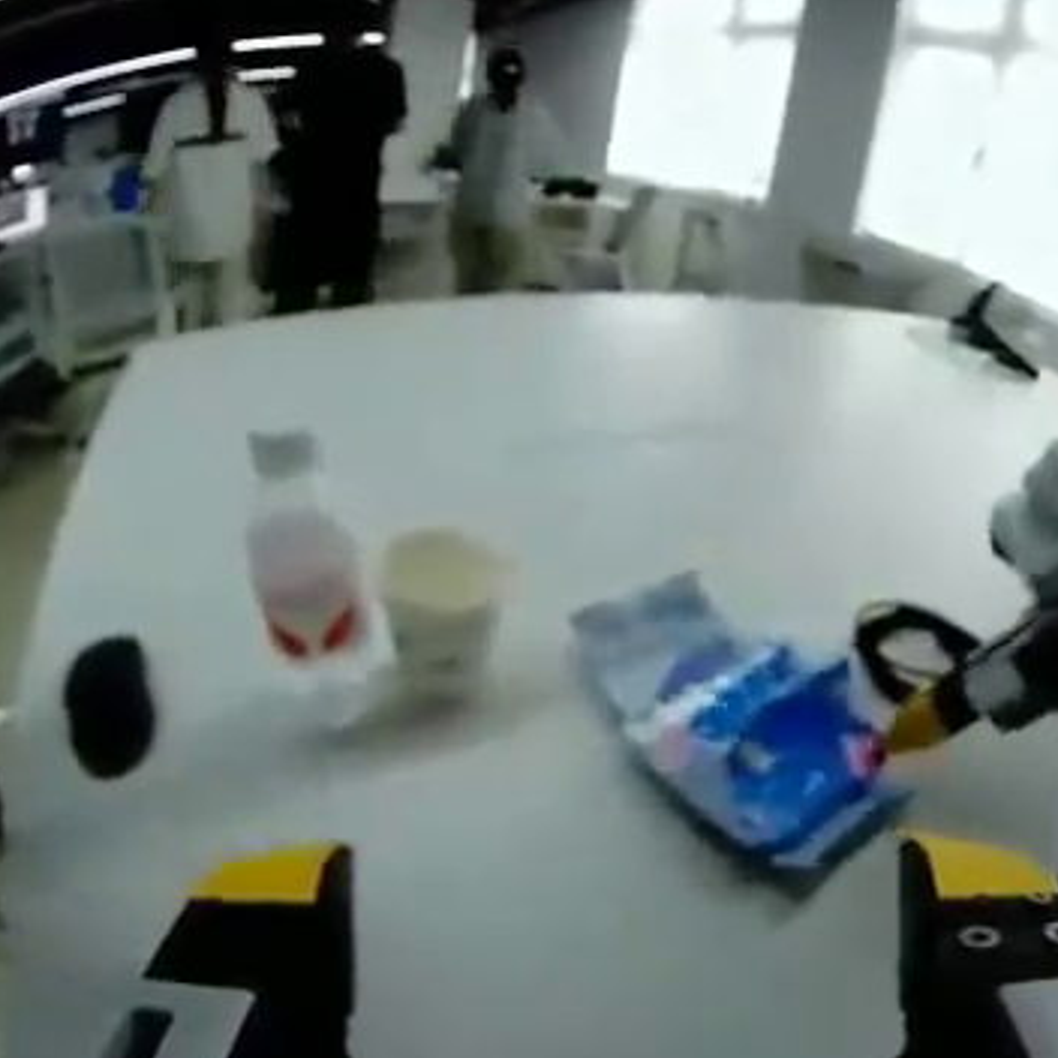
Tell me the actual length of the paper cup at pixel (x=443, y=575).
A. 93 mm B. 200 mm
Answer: A. 93 mm
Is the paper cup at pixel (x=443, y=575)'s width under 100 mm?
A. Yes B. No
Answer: A. Yes
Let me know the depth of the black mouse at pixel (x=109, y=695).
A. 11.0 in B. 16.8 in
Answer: A. 11.0 in
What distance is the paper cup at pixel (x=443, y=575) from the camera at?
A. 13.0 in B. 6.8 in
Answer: A. 13.0 in
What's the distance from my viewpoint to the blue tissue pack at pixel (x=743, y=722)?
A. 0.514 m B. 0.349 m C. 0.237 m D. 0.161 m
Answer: B. 0.349 m
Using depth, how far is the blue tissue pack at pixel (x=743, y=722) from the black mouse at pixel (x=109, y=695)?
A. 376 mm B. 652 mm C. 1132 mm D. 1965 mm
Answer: A. 376 mm
